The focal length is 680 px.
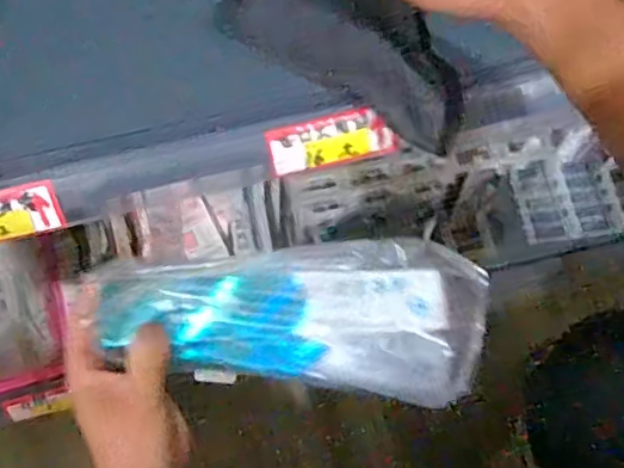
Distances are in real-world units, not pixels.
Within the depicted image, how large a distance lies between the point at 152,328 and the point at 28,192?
0.144 meters

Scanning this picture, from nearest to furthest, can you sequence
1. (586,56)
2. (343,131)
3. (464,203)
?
(586,56)
(343,131)
(464,203)

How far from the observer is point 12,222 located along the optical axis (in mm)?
442

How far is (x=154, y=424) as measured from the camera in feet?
1.218

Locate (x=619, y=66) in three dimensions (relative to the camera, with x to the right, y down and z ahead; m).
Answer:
(0.149, -0.081, 0.335)

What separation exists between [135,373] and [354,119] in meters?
0.222

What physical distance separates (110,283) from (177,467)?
11.0cm

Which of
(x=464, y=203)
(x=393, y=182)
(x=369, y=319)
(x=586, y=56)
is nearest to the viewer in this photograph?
(x=586, y=56)

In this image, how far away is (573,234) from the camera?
2.715ft

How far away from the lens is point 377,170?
586 millimetres

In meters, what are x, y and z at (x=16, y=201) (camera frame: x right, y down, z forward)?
(-0.193, -0.021, 0.434)

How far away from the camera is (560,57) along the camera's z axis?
34.5 centimetres

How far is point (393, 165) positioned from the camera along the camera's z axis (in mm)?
586

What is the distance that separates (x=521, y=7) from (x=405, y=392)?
0.227 m

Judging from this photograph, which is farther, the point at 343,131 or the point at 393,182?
the point at 393,182

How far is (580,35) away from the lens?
33.6 cm

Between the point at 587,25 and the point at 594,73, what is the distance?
0.078 feet

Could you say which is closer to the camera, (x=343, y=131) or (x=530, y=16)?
(x=530, y=16)

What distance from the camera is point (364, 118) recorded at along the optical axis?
1.526 feet

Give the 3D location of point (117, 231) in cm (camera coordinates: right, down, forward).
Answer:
(-22.6, -0.3, 77.9)

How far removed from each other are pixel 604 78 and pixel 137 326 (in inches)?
10.63

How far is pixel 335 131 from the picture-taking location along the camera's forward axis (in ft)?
1.526

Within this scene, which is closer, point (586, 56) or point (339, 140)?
point (586, 56)
